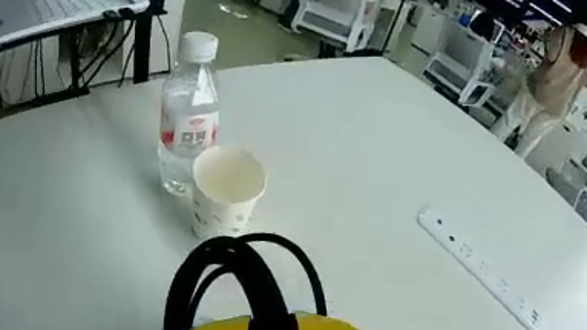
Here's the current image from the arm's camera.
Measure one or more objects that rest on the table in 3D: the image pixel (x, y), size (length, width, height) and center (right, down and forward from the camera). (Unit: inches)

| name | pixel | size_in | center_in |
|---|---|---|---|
| white paper cup | [229, 181] | [2.8, 2.5, 3.1] | [-2.7, 1.5, 12.2] |

